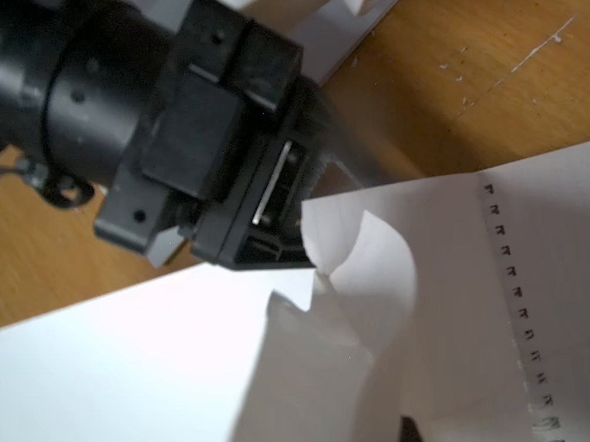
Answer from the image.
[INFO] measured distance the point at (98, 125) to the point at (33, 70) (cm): 2.1
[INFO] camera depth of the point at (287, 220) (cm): 13.8
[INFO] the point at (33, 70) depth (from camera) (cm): 12.8
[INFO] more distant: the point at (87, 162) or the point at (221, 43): point at (87, 162)
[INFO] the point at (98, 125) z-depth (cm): 13.0
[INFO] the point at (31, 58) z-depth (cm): 12.8
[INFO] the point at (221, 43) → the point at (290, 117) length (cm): 2.9
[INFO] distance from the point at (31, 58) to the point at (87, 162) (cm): 3.0
